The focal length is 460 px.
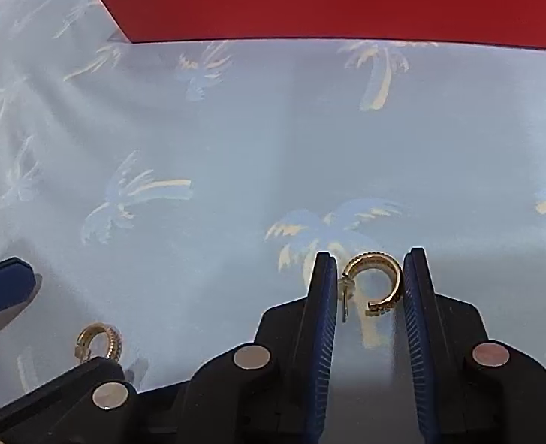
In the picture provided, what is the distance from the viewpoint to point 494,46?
0.167m

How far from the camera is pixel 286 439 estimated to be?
72 mm

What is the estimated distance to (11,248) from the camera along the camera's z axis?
19.3 centimetres

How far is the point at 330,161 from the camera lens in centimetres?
16.3

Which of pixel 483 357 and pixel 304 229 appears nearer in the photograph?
pixel 483 357

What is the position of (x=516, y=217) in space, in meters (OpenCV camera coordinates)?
(0.073, 0.000, 0.128)

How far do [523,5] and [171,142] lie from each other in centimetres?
15.4

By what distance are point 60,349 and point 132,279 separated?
40mm

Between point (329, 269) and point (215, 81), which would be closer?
point (329, 269)

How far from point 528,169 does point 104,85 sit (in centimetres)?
21.6

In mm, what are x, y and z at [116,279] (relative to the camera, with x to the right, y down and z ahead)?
(-58, 22, 165)

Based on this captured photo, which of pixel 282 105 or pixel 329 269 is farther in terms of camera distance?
pixel 282 105

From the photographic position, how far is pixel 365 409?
0.378 feet

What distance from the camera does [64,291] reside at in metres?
0.170

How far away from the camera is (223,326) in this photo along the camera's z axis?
0.142 metres

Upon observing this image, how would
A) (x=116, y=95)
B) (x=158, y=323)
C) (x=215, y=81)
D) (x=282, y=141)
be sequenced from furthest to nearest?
(x=116, y=95) > (x=215, y=81) > (x=282, y=141) > (x=158, y=323)

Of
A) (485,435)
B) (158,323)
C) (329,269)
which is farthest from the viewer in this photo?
(158,323)

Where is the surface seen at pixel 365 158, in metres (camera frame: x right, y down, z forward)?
(0.032, -0.022, 0.159)

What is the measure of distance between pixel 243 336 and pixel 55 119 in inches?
6.88

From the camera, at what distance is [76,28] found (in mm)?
300

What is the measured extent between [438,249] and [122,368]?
104mm

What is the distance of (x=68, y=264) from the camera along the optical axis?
176 mm

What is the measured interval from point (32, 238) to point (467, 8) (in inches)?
8.23
